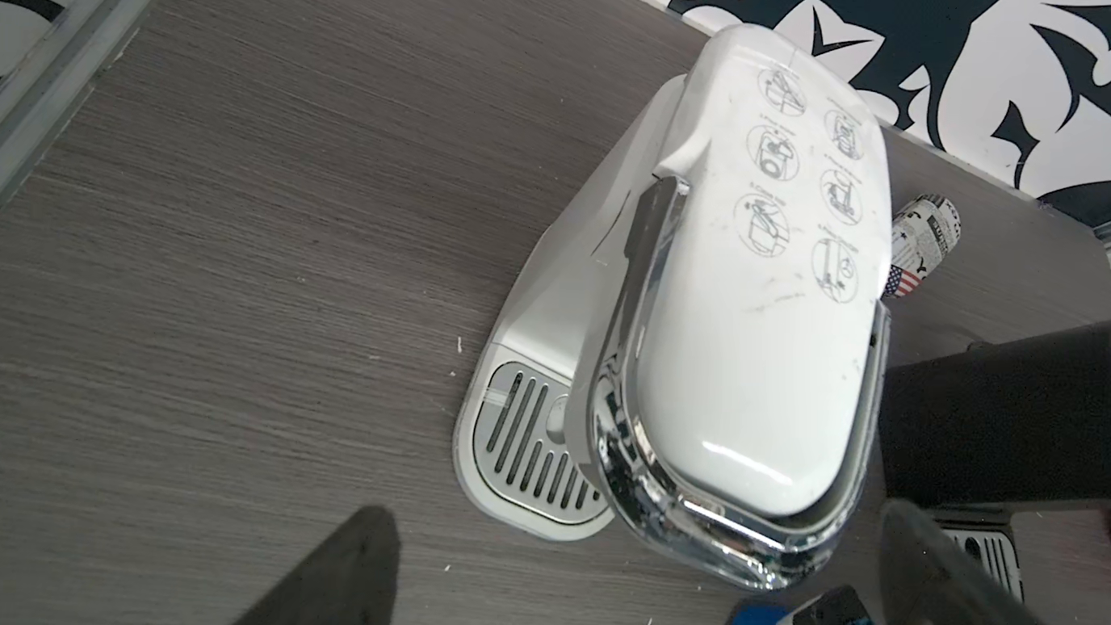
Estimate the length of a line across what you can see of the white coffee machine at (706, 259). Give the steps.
Real span: about 18.5 cm
Edge pixels: (640, 535), (762, 27)
Span in pixels = sqrt((762 - 640)^2 + (535 - 27)^2) = 522 px
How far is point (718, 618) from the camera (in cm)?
36.2
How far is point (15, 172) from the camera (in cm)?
29.5
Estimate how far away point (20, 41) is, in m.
0.34
